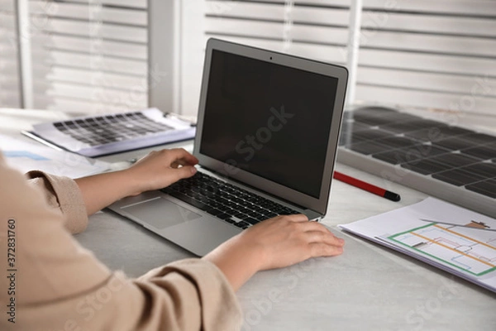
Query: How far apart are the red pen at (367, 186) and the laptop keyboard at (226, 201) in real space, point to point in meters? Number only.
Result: 0.27
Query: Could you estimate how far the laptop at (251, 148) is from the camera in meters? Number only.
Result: 1.68
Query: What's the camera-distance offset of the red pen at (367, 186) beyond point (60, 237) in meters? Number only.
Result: 0.57
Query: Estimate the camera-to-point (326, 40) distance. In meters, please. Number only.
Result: 2.31
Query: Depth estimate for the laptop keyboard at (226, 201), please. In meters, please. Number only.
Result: 1.63
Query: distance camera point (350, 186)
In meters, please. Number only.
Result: 1.78
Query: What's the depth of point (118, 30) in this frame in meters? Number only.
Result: 2.42
